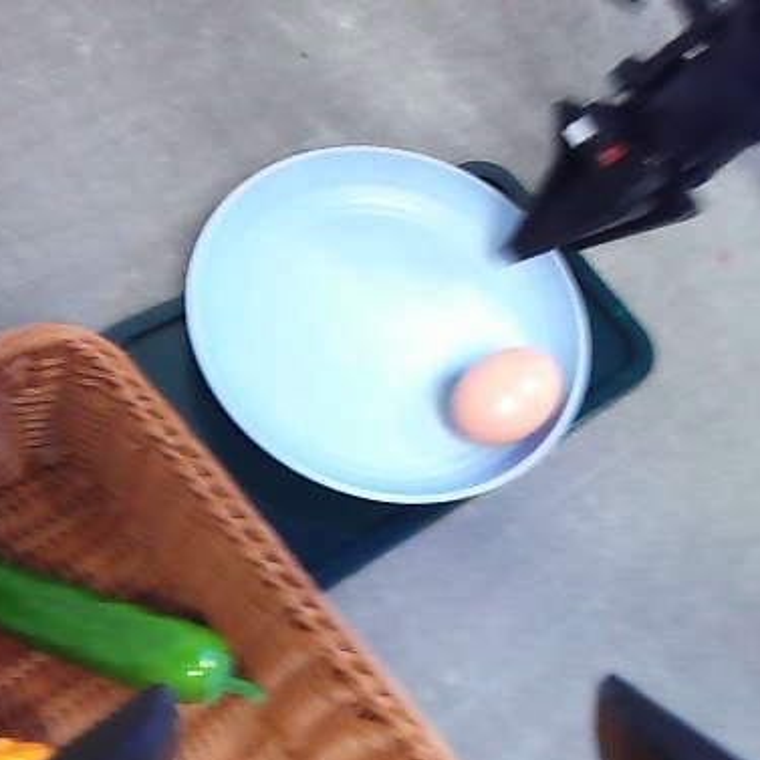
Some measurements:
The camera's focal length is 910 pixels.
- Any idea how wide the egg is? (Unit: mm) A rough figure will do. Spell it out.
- Sixty-one millimetres
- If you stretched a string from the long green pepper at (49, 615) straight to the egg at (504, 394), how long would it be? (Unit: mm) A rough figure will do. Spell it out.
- Two hundred twenty-eight millimetres
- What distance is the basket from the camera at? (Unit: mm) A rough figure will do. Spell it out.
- Three hundred fifty-five millimetres
